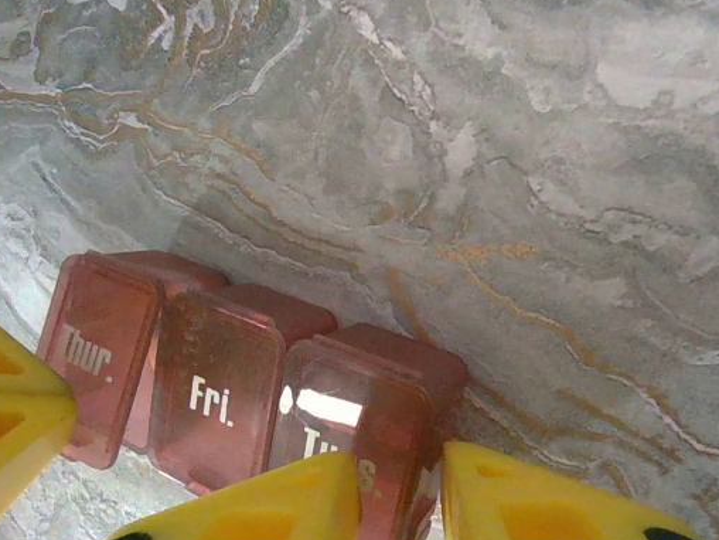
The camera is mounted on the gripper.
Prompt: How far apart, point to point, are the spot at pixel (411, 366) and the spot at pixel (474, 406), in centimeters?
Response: 2.1 centimeters.

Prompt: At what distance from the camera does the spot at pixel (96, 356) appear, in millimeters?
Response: 116 millimeters.

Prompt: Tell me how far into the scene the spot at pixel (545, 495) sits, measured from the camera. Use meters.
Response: 0.071 meters.

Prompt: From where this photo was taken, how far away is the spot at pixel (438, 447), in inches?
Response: 3.7 inches.

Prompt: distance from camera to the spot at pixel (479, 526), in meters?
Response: 0.064 meters.

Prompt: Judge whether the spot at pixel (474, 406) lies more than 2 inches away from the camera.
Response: Yep.

